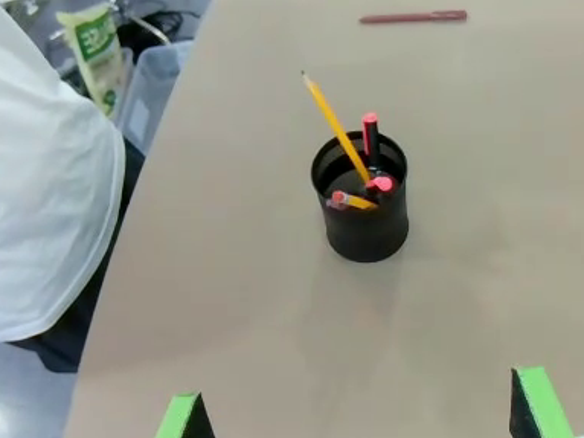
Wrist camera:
How far into the scene is the point at (484, 254), counting from the camera? I need it in cm.
~50.8 cm

Work out which of the point at (391, 313) and the point at (455, 78) is closer to the camera.
the point at (391, 313)

Let me know the depth of the point at (456, 121). I need it in cm.
~59.1 cm

Now find how far the point at (456, 121) is from the point at (484, 254). I need it in cm.
~16.6 cm

